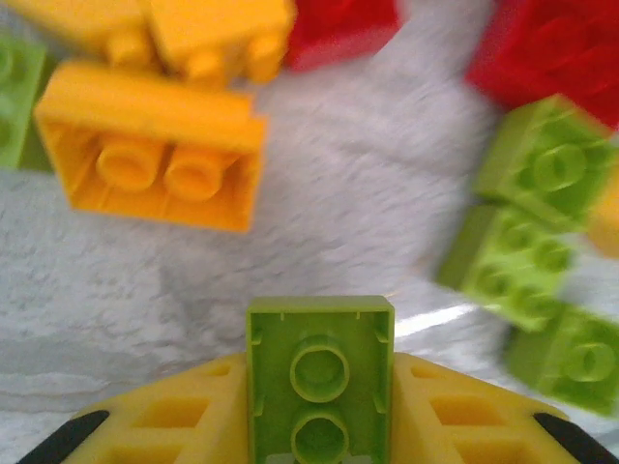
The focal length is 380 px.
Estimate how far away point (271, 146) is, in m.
0.12
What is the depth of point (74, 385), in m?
0.12
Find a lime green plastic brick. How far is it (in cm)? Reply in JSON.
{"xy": [321, 350], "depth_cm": 8.0}
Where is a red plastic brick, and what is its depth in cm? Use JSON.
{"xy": [334, 31], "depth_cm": 10.1}
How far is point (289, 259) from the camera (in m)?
0.12
